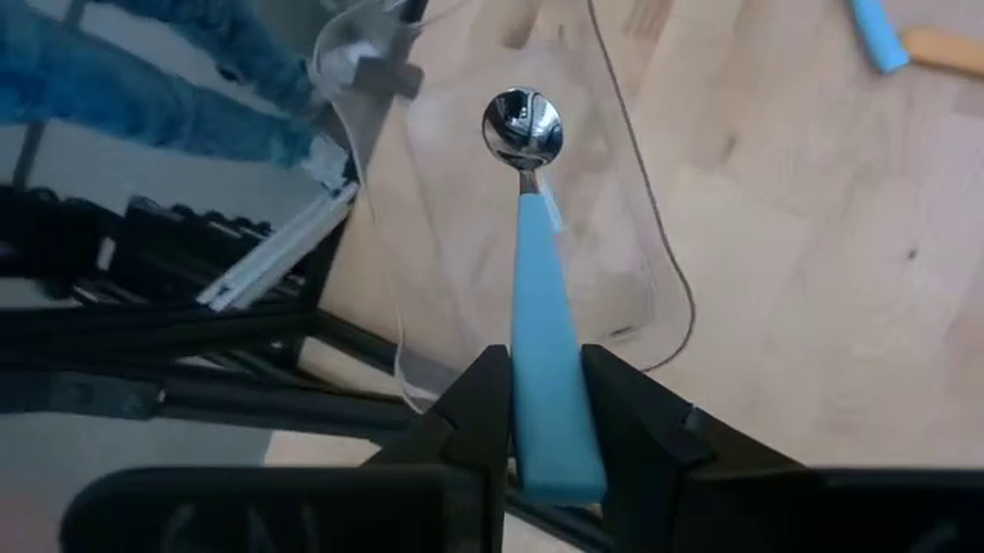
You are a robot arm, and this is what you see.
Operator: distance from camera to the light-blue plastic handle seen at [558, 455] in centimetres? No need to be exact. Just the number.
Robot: 8
